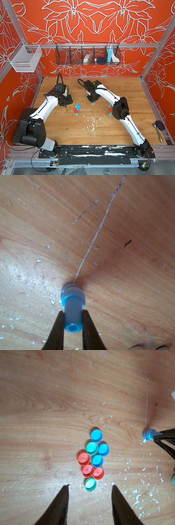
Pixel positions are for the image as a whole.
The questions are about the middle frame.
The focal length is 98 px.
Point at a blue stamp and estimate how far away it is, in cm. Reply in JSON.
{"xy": [72, 296], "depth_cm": 10.1}
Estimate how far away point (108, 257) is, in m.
0.109
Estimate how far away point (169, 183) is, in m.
0.088
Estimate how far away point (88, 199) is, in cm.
9.0
